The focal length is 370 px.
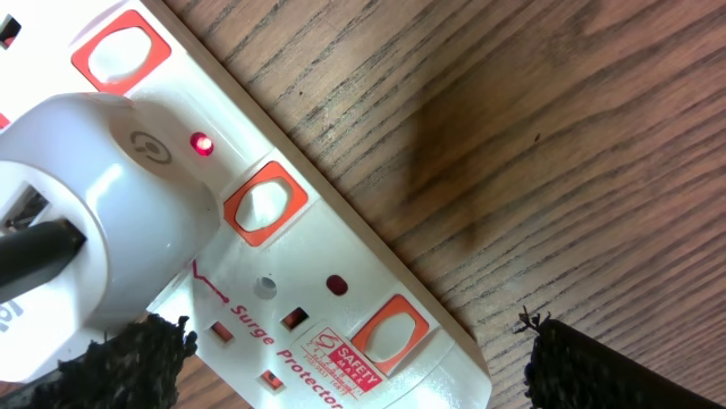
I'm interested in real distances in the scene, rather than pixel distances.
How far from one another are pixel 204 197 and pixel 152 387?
4.5cm

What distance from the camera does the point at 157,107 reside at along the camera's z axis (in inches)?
3.84

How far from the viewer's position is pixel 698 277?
122mm

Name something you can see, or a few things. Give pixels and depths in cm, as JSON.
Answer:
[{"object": "socket", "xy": [284, 307], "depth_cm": 11.0}, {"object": "red lamp", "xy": [203, 144], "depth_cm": 10.1}]

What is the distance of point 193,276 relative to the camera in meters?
0.110

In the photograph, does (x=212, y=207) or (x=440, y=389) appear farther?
(x=440, y=389)

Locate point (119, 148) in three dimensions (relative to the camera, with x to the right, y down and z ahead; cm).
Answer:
(-4.7, -1.1, 7.2)

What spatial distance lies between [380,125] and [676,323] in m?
0.123

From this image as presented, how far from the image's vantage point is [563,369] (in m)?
0.082

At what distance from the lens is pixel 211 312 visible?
0.370 ft

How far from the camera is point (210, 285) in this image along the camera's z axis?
0.361 ft

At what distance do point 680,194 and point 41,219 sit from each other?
17.1cm

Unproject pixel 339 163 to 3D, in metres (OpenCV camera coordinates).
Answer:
(-0.007, -0.013, 0.123)

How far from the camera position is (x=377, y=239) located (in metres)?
0.122

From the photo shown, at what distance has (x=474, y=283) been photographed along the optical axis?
12.9cm

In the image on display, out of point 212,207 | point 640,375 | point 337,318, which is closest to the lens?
point 640,375

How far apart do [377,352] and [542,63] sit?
0.329 ft

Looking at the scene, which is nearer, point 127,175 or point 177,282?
point 127,175
